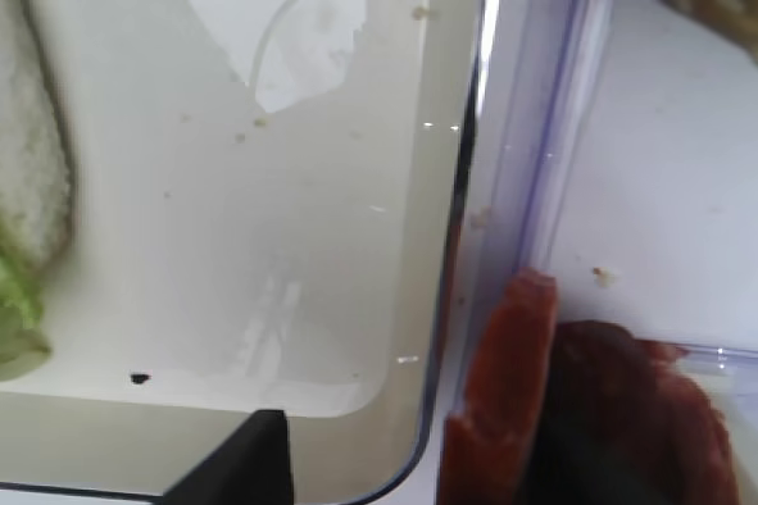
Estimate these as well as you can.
Prompt: In the photo, does the long cream-white metal-rimmed tray at pixel (262, 148) appear to the left of the hand?
A: No
B: Yes
Response: B: Yes

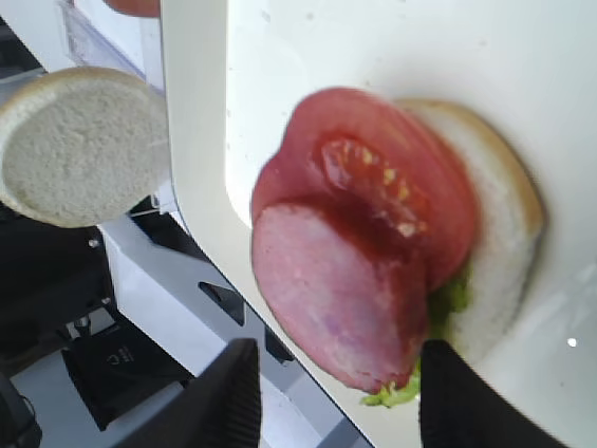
Prompt: In the photo, does the long cream-white metal-rimmed tray at pixel (572, 78) appear to the left of the hand?
A: No
B: Yes
Response: A: No

